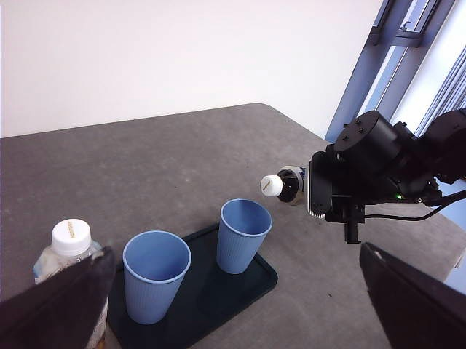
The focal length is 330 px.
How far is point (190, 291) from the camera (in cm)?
51.7
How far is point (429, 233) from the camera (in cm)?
81.7
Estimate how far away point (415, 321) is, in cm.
8.9
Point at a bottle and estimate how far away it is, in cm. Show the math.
Position in the image: (285, 185)
Endpoints: (282, 201), (283, 167)
Size in pixels = √((283 - 282)² + (201 - 167)²) = 34 px
Actual size ≈ 5.1 cm
Distance = focal length · actual size / size in pixels = 330 · 5.1 / 34 = 49.5 cm
